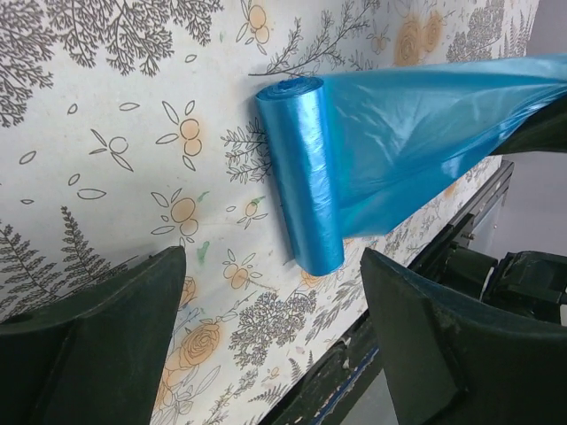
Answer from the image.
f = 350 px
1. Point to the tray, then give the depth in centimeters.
I can't see the tray here.
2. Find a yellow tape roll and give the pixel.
There isn't a yellow tape roll in this view.
